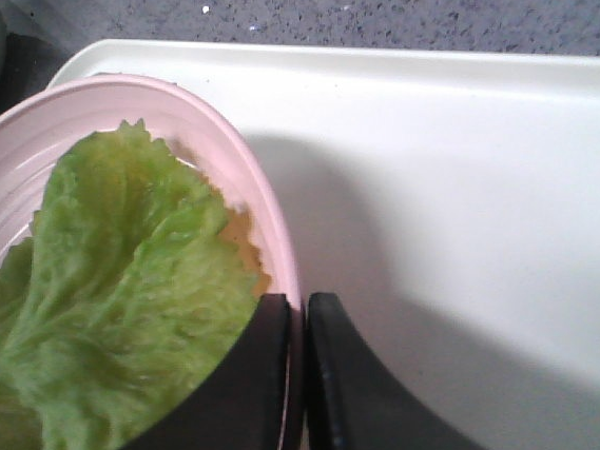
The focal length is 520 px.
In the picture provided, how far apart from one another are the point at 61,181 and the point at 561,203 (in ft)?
0.50

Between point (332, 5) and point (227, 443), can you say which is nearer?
point (227, 443)

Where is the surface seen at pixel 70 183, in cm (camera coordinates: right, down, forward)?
(-7.1, -1.3, 16.3)

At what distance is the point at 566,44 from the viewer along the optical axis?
7.25 inches

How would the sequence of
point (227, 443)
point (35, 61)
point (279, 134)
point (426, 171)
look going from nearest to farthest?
point (227, 443)
point (426, 171)
point (279, 134)
point (35, 61)

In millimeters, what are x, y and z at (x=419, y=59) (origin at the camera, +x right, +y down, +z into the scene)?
(46, -64, 200)

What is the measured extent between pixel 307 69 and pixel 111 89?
0.293 feet

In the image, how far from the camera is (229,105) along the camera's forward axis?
0.809 ft

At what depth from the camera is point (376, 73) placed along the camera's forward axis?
0.21 m

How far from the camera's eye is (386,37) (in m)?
0.23

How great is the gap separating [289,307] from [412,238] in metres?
0.07

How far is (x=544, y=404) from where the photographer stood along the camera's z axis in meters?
0.14

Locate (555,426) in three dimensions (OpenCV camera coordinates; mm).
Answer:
(64, 50, 134)

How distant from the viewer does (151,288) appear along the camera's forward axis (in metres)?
0.15

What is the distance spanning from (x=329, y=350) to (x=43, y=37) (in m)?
0.39

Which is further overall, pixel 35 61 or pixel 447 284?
pixel 35 61

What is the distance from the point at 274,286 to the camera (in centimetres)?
13.7

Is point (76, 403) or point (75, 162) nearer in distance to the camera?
point (76, 403)

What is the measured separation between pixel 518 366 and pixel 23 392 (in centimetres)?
13.4

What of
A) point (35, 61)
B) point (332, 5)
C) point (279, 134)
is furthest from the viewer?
point (35, 61)

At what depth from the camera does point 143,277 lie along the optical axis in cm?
15.5

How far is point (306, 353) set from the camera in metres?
0.11

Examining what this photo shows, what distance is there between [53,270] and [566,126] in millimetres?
166
